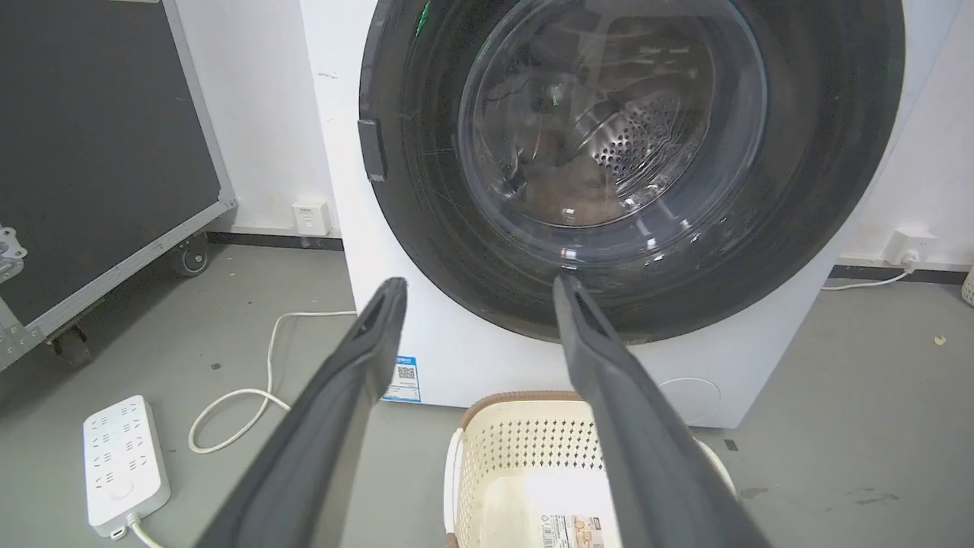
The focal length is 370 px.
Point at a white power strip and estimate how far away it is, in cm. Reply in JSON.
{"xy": [122, 457], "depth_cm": 55.0}
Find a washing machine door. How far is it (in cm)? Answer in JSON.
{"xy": [609, 137], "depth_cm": 41.7}
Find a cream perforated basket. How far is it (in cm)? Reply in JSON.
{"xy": [526, 442], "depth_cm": 54.1}
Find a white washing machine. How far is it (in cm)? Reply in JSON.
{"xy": [456, 358], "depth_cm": 56.9}
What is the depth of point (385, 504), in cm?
52.6
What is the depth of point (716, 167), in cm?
40.0
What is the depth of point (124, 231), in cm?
77.0
